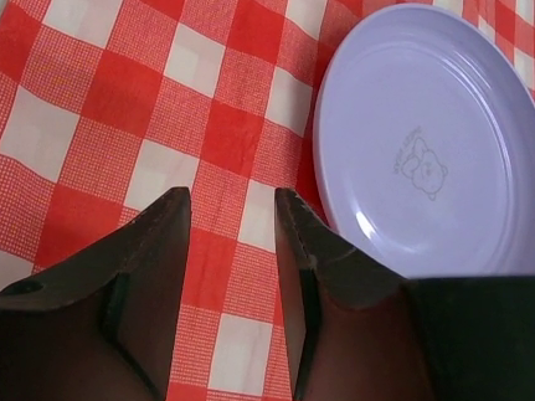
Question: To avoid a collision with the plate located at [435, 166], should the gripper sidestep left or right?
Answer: Left

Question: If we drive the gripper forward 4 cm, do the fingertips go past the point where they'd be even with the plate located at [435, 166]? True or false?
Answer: False

